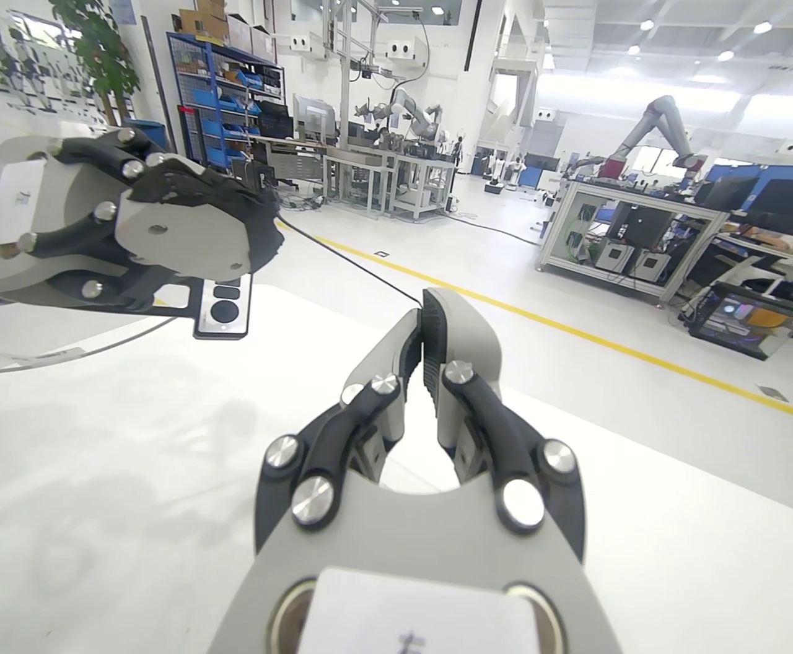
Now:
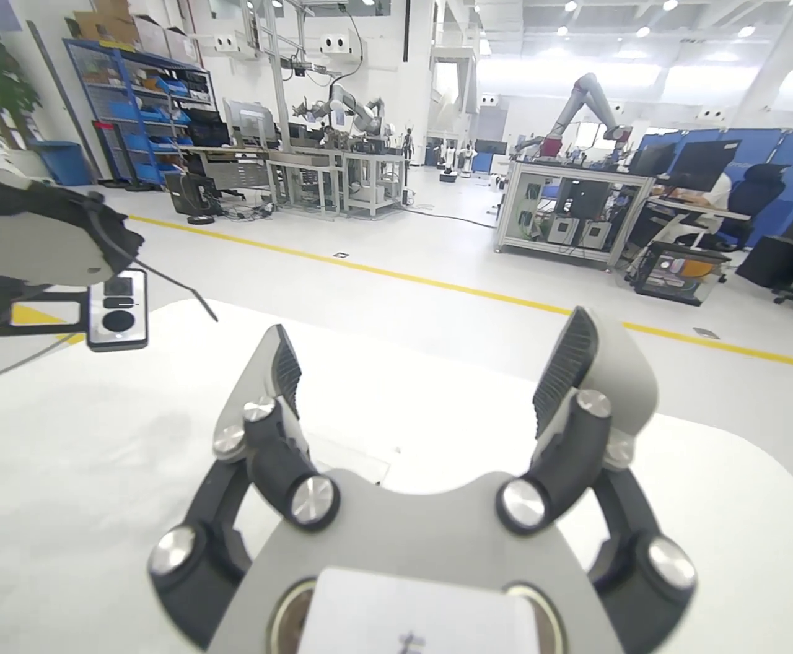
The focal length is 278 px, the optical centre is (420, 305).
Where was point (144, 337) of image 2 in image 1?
[244, 330]
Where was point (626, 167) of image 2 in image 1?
[691, 198]
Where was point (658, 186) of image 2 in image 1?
[731, 223]
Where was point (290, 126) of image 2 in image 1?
[349, 125]
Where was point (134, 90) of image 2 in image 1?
[217, 81]
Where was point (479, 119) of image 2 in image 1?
[532, 133]
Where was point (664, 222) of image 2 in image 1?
[732, 262]
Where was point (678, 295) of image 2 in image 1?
[739, 345]
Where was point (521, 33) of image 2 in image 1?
[589, 49]
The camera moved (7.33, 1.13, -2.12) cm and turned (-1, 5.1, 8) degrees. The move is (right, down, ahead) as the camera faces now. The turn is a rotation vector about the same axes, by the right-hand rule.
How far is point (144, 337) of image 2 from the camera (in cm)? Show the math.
Same point in image 1: (244, 330)
Lens distortion: small
With the camera's turn undone = (244, 330) rotated by (1, -5.1, -8) degrees = (213, 354)
Disparity in x = 213 - 144 = 69 px
Pixels from centre = 213 - 420 = -207 px
Depth = (focal length · move right - pixels from centre · move ahead) / disparity = (278 · 7.33 - (-207) · (-2.12)) / 69 = (2037.74 - 438.84) / 69 = 1598.9 / 69 = 23.2 cm
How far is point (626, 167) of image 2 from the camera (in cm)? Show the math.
Same point in image 1: (691, 198)
Lens distortion: small
With the camera's turn undone = (691, 198) rotated by (1, -5.1, -8) degrees = (632, 168)
Disparity in x = 632 - 626 = 6 px, too small to triangulate
Estimated depth ≈ 282.9 cm
